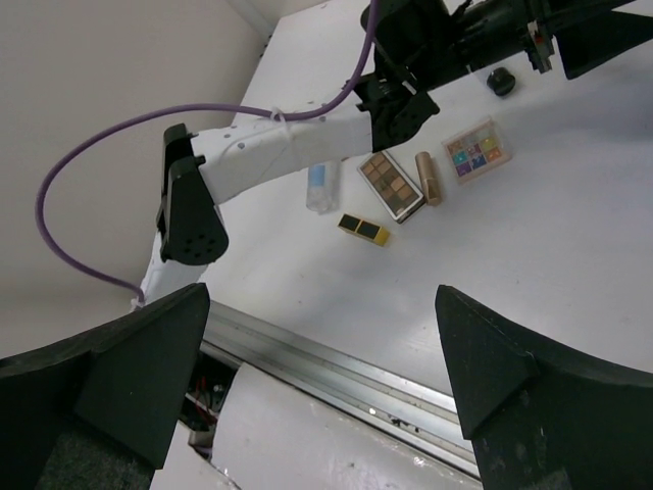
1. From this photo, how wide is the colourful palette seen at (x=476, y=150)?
7 cm
